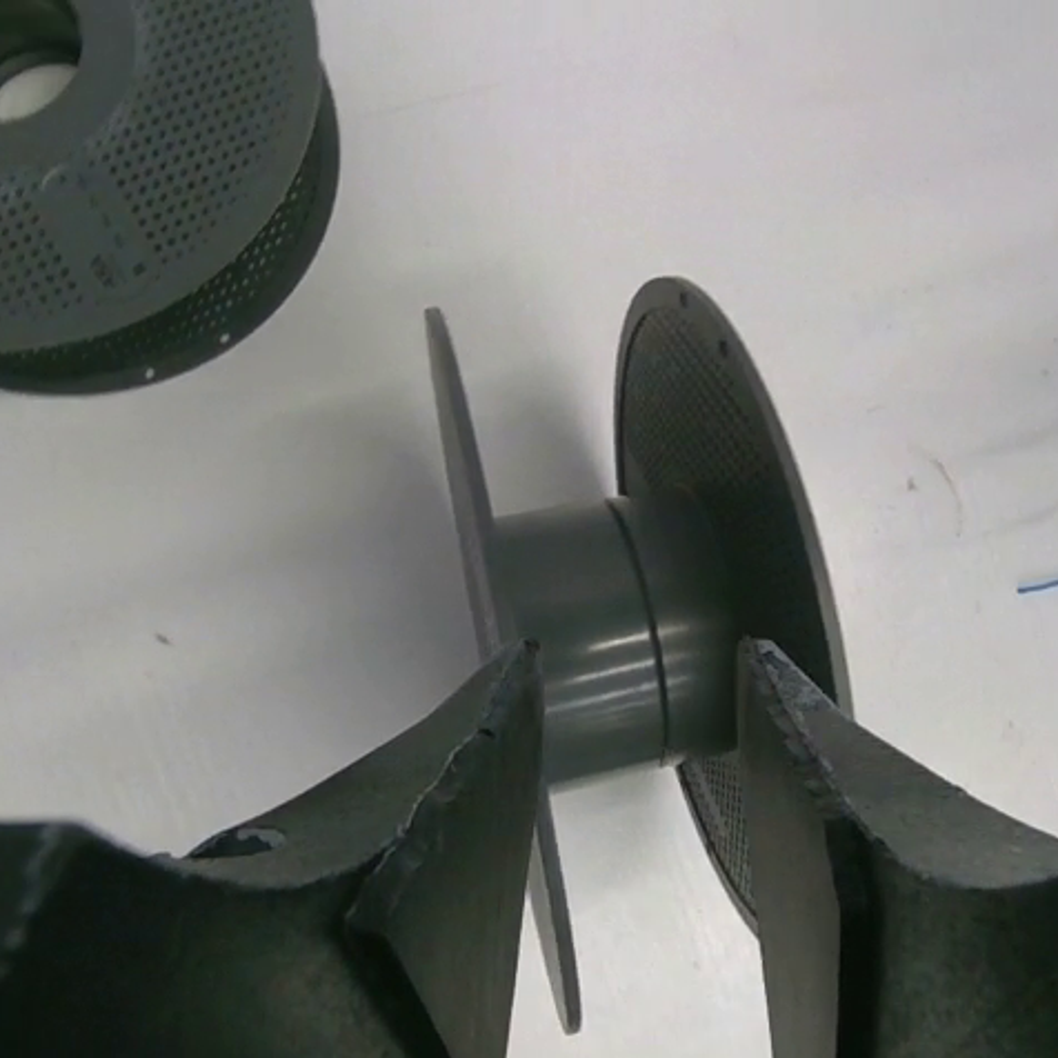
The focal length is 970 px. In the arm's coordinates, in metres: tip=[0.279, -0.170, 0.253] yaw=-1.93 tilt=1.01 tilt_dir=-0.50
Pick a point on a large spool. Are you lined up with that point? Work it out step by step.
Large spool: pixel (18, 178)
Going straight down, the gripper lands at: (582, 660)
Offset right in the image ≈ -0.163 m
Offset up in the image ≈ 0.145 m
Image right, in the arm's axes = (cos(yaw), sin(yaw)) = (cos(-1.93), sin(-1.93)) = (-0.352, -0.936)
Image up, in the arm's axes = (-sin(yaw), cos(yaw)) = (0.936, -0.352)
Move = offset right × image right + offset up × image up = -0.163 × (-0.352, -0.936) + 0.145 × (0.936, -0.352) = (0.193, 0.102) m
Goal = tip + move = (0.279, -0.170) + (0.193, 0.102) = (0.472, -0.068) m
Distance to move = √(0.193² + 0.102²) = 0.218 m
Lined up (within 0.02 m)? 0.218 ≥ 0.02, so no
